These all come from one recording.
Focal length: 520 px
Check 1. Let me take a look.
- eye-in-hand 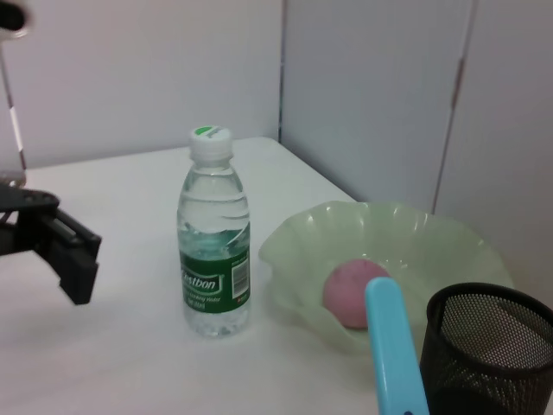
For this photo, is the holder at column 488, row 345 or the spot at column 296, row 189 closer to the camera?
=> holder at column 488, row 345
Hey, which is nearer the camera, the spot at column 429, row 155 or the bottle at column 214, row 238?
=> bottle at column 214, row 238
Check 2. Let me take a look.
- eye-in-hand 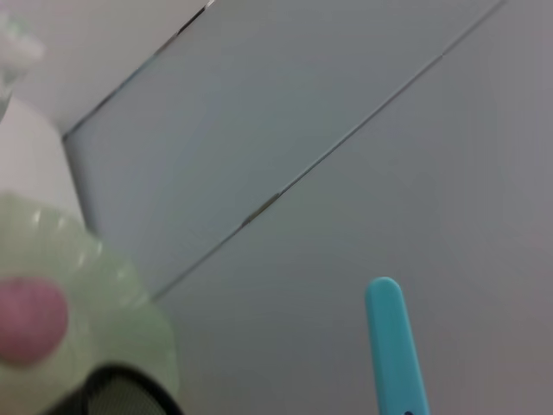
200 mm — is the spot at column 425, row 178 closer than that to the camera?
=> No
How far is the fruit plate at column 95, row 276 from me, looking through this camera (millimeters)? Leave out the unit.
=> 474
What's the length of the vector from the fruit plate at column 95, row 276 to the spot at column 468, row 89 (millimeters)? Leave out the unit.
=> 362
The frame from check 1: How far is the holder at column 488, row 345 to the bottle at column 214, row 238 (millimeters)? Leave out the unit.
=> 212
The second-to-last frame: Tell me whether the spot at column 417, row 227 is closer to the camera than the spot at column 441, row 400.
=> No
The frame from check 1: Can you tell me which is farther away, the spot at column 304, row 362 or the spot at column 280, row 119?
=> spot at column 280, row 119
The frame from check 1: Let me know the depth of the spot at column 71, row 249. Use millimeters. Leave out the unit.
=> 350
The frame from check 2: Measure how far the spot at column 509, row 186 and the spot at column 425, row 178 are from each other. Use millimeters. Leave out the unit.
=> 62
